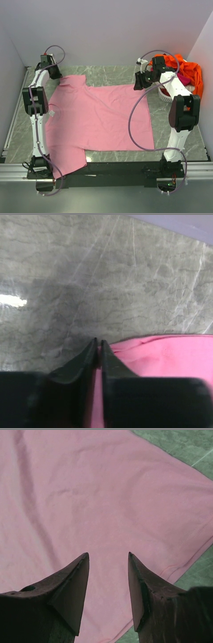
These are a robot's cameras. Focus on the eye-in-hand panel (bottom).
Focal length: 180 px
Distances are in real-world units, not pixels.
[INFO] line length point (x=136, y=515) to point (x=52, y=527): 0.142 metres.
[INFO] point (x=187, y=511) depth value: 0.226 metres.
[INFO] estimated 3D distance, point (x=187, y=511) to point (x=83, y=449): 0.173 metres.
